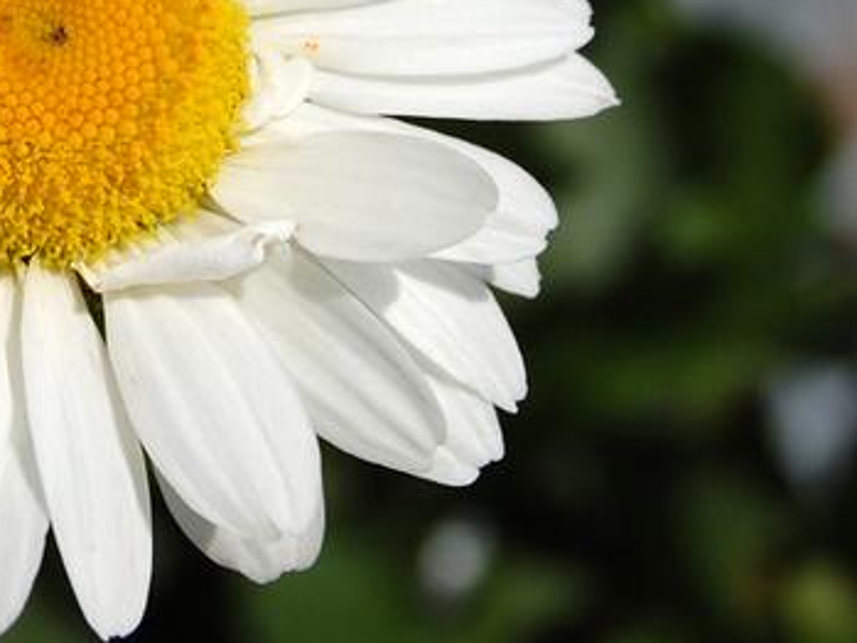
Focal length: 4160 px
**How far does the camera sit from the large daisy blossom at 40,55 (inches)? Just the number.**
8.2

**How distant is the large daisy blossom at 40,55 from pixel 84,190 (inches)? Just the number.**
0.3

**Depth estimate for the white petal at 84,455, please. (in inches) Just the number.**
7.9

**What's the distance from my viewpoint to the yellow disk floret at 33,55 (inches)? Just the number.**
8.2

